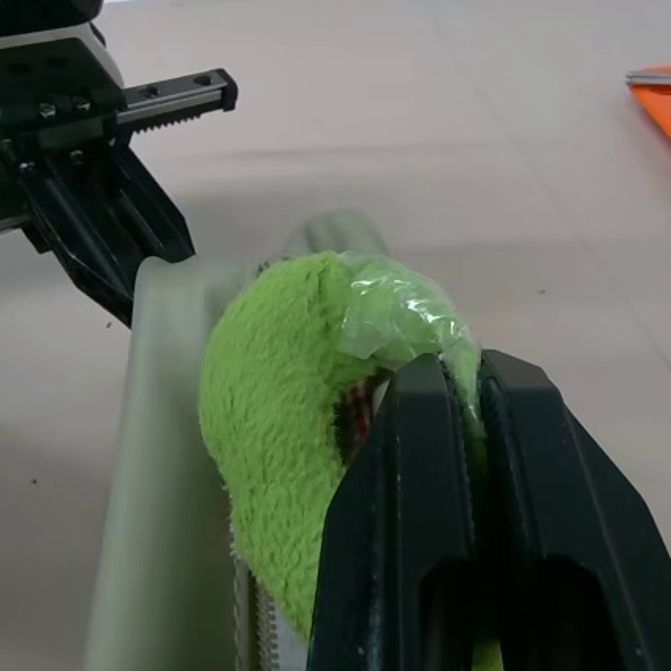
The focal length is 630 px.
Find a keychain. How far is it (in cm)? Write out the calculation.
Position in the image: (280, 405)
Endpoints: (231, 516), (433, 280)
Apparent size = sqrt((433 - 231)^2 + (516 - 280)^2) = 311 px
Actual size: about 5.1 cm
Distance = focal length * actual size / apparent size = 630 * 5.1 / 311 = 10.3 cm
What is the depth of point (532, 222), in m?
0.38
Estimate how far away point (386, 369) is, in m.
0.11
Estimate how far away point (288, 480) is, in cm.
9.2
